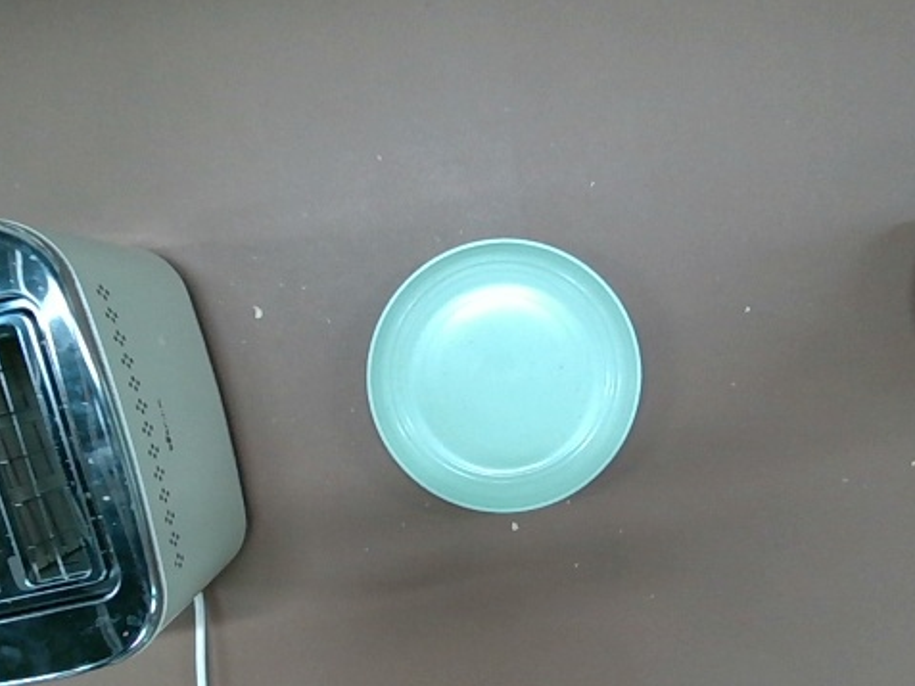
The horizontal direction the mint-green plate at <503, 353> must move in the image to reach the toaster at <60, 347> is left.
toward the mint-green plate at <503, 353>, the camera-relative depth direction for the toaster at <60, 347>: farther
